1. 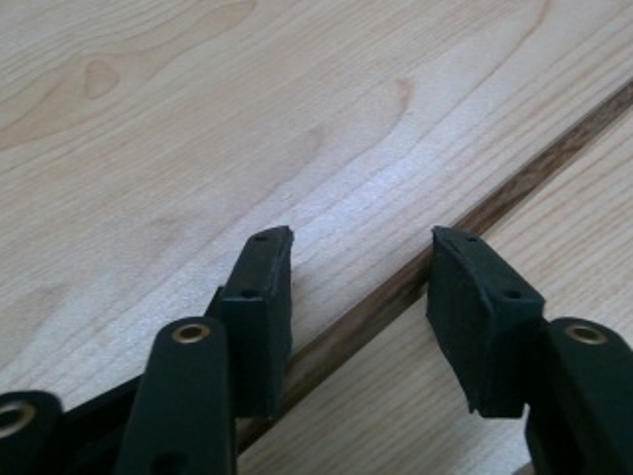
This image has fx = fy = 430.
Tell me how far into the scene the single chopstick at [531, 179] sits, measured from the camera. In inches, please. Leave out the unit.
4.8
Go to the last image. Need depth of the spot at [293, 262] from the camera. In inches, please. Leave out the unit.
4.5
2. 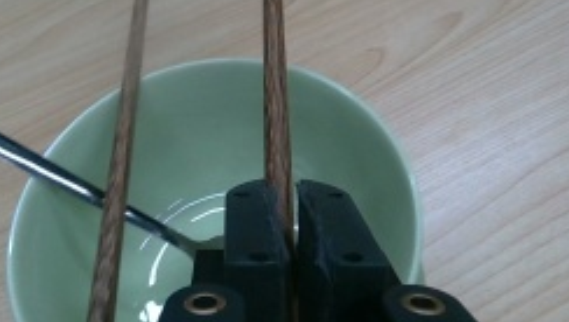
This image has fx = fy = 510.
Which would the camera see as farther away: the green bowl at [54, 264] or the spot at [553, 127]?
spot at [553, 127]
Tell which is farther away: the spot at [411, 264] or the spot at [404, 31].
spot at [404, 31]
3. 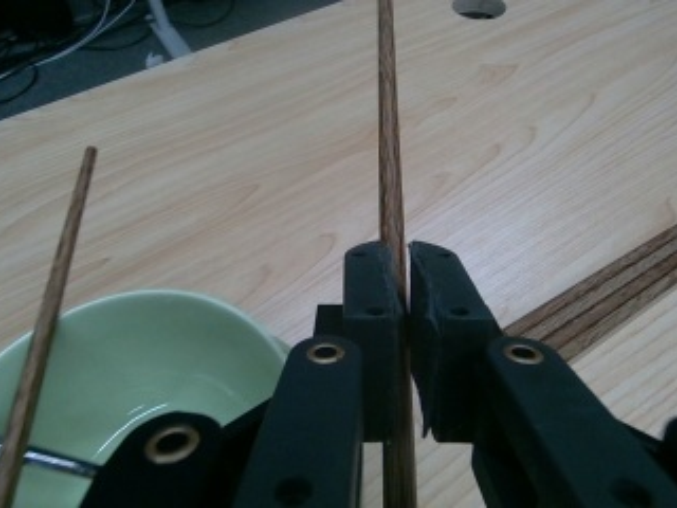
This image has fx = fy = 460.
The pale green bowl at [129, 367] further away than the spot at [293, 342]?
No.
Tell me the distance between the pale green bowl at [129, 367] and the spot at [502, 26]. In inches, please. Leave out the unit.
15.6
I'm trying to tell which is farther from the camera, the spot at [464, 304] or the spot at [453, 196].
spot at [453, 196]
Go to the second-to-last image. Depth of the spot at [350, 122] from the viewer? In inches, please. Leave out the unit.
6.6
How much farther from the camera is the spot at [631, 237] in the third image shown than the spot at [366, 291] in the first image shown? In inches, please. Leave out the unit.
5.8
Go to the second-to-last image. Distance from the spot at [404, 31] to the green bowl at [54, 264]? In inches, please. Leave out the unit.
8.5
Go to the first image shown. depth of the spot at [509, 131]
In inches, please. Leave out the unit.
5.1
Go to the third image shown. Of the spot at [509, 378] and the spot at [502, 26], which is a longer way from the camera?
spot at [502, 26]
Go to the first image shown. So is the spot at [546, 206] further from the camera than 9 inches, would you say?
No.
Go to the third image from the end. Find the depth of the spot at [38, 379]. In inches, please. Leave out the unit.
4.1
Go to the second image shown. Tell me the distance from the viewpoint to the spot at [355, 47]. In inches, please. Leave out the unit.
11.0
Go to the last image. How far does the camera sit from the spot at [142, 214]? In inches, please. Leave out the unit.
11.3
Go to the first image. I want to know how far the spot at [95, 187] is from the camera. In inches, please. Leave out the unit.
4.9
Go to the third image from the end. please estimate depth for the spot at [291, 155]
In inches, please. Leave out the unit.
5.0
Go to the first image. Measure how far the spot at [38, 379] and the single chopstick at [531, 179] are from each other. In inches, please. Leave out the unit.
5.5
